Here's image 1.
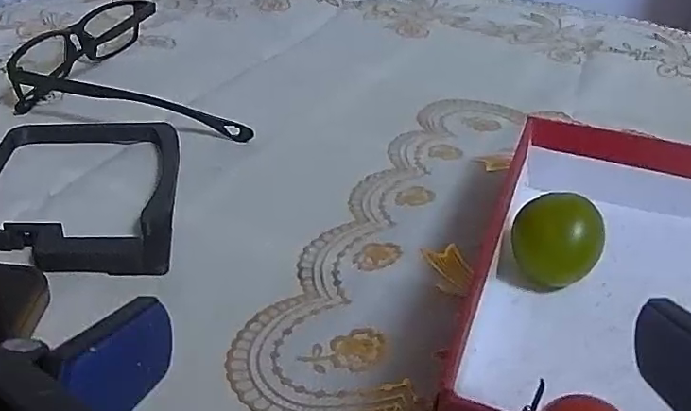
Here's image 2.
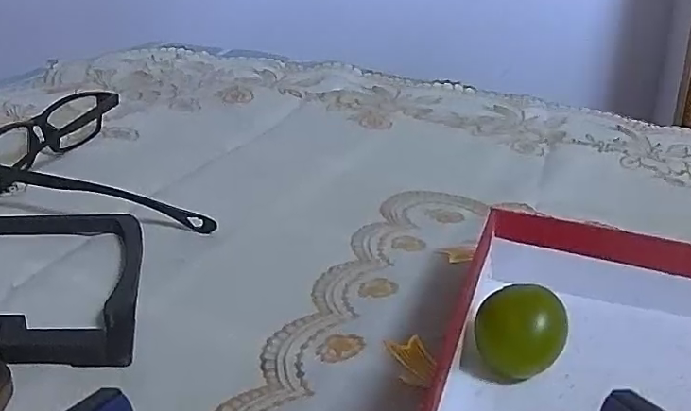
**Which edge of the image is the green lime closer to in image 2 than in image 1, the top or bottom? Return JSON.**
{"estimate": "bottom"}

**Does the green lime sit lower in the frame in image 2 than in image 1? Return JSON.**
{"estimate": "yes"}

